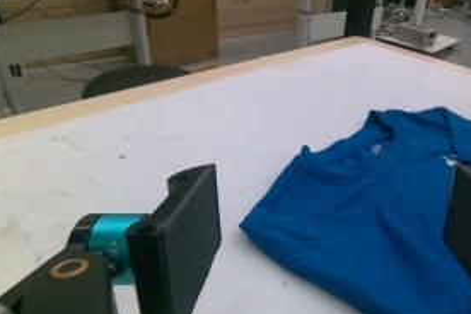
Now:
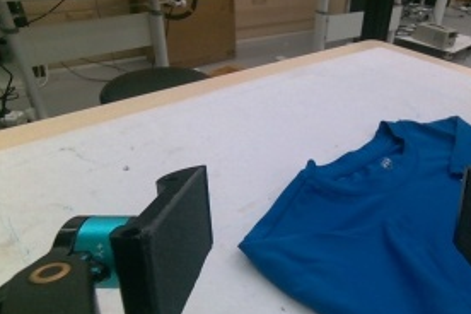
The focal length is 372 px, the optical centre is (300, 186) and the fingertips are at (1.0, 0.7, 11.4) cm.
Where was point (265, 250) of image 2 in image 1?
[265, 229]
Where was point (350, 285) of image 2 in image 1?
[348, 260]
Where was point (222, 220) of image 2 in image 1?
[221, 204]
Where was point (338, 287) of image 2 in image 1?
[337, 261]
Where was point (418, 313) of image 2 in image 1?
[414, 282]
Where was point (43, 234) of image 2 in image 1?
[42, 219]
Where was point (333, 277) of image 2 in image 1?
[332, 252]
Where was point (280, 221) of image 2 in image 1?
[277, 202]
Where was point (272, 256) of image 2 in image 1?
[272, 235]
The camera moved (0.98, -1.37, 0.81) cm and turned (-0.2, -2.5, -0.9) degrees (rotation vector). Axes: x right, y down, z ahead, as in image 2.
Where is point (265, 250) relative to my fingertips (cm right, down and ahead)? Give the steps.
Same point in image 1: (265, 229)
Lens distortion: small
With the camera's turn undone = (265, 229) rotated by (0.2, 2.5, 0.9) degrees = (281, 227)
Shift in y = 227 - 250 = -23 px
Pixels from centre = 227 - 186 = 41 px
Depth = (focal length · move down - pixels from centre · move ahead) / shift = (372 · (-1.37) - 41 · 0.81) / (-23) = (-509.64 - 33.21) / (-23) = -542.85 / (-23) = 23.6 cm
Right of the camera = (x - centre x) · depth / focal length = (265 - 300) · 23.6 / 372 = -2.2 cm
Down from the camera = (y - centre y) · depth / focal length = (250 - 186) · 23.6 / 372 = 4.1 cm
From the fingertips = (right, down, depth) - fingertips = (-2.2, 4.1, 23.6) - (1.0, 0.7, 11.4) = (-3.2, 3.4, 12.2) cm
Between the fingers? no
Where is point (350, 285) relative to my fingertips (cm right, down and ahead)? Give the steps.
Same point in image 1: (348, 260)
Lens distortion: small
With the camera's turn undone = (348, 260) rotated by (0.2, 2.5, 0.9) degrees = (363, 260)
Shift in y = 260 - 285 = -25 px
Pixels from centre = 260 - 186 = 74 px
Depth = (focal length · move down - pixels from centre · move ahead) / shift = (372 · (-1.37) - 74 · 0.81) / (-25) = (-509.64 - 59.94) / (-25) = -569.58 / (-25) = 22.8 cm
Right of the camera = (x - centre x) · depth / focal length = (350 - 300) · 22.8 / 372 = 3.1 cm
Down from the camera = (y - centre y) · depth / focal length = (285 - 186) · 22.8 / 372 = 6.1 cm
From the fingertips = (right, down, depth) - fingertips = (3.1, 6.1, 22.8) - (1.0, 0.7, 11.4) = (2.1, 5.4, 11.4) cm
Between the fingers? no
